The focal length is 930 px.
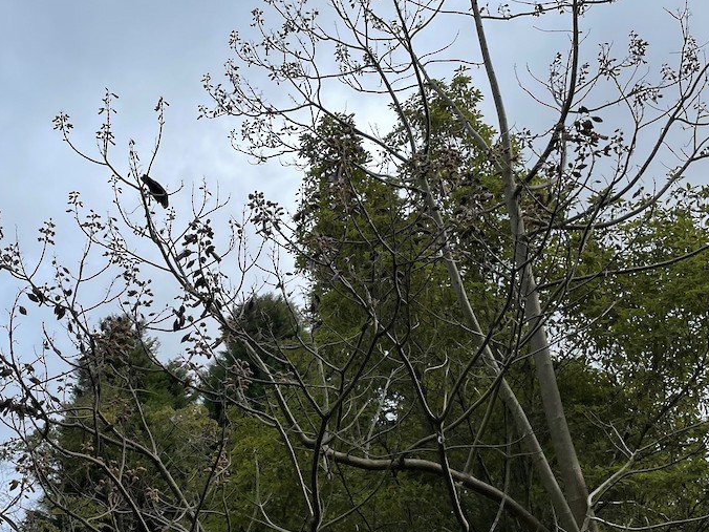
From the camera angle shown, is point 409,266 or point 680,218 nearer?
point 409,266

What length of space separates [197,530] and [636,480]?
5170 mm

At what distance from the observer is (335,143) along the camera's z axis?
5.71m

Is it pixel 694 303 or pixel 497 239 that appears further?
pixel 694 303

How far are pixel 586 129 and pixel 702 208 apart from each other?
4870 mm

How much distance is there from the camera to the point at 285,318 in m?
8.99

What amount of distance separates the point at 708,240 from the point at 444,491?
3523 millimetres

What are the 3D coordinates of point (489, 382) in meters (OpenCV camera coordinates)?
(1.23, 1.08, 8.66)

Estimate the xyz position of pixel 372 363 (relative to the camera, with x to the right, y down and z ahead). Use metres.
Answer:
(0.17, 0.91, 8.71)

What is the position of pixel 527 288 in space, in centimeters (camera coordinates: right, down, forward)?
(125, 17, 694)

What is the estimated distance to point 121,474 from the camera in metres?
3.76

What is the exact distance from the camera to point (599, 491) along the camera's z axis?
6160mm

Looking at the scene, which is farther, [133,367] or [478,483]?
[478,483]

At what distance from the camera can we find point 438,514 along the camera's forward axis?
30.0ft

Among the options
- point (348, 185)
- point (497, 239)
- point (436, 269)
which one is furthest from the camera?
point (436, 269)

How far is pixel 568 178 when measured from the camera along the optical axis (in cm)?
634

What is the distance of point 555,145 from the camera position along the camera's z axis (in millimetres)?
6711

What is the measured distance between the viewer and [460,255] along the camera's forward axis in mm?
5817

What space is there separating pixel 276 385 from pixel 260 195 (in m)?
1.06

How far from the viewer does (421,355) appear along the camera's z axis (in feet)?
29.2

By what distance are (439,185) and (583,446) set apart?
15.9 feet

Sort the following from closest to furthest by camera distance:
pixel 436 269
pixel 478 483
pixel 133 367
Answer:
pixel 133 367 < pixel 478 483 < pixel 436 269

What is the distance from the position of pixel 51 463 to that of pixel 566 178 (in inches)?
148
